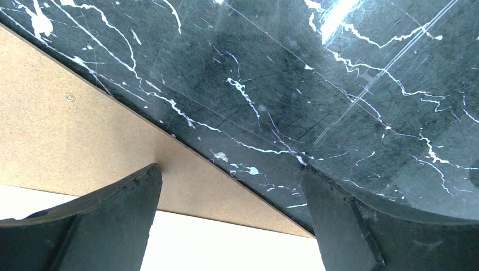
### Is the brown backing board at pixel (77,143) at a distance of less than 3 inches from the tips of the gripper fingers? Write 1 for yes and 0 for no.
0

